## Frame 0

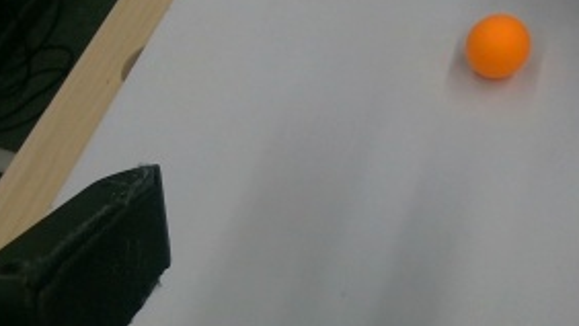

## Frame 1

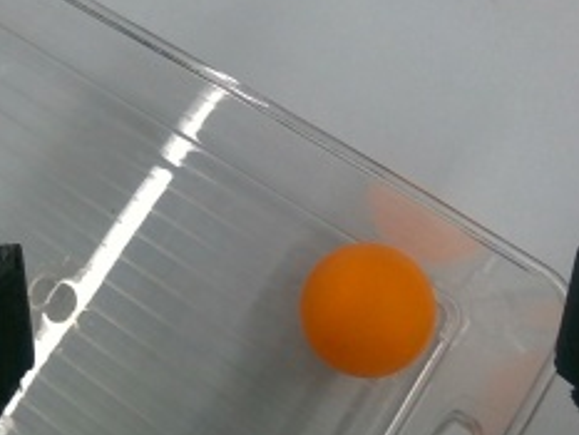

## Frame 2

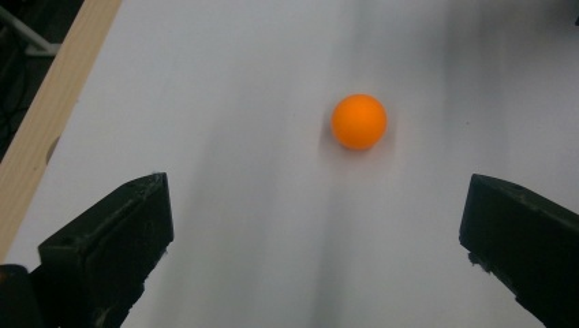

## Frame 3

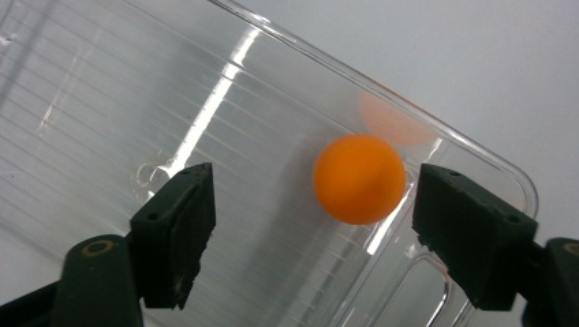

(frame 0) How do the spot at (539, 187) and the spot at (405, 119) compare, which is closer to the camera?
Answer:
the spot at (539, 187)
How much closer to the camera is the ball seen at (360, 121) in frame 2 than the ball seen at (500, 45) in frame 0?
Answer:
2.1 inches
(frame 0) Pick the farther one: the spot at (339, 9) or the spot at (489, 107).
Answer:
the spot at (339, 9)
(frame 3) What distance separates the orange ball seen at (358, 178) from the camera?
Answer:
4.9 inches
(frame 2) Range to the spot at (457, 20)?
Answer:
10.1 inches
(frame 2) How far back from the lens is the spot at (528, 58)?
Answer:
9.2 inches
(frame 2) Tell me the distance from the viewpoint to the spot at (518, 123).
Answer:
8.6 inches
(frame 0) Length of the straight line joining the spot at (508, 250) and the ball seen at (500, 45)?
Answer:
4.9 inches
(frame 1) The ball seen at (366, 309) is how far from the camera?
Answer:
6.2 inches
